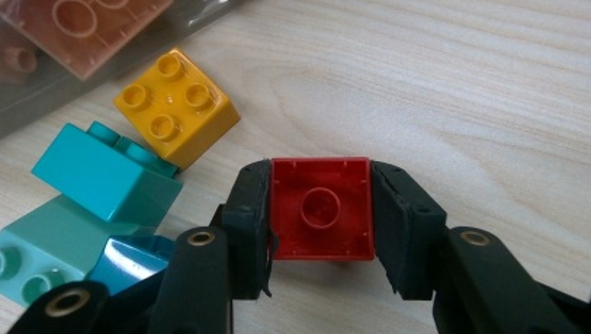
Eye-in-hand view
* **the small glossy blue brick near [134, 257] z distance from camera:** 8.9 centimetres
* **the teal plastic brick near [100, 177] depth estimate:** 9.5 centimetres
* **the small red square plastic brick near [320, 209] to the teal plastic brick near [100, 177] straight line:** 6.7 centimetres
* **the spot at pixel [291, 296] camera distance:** 11.6 centimetres
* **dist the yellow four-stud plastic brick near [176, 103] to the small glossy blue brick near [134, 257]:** 5.4 centimetres
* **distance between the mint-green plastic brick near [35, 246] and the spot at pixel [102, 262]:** 2.4 centimetres
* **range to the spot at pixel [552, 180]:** 12.0 centimetres
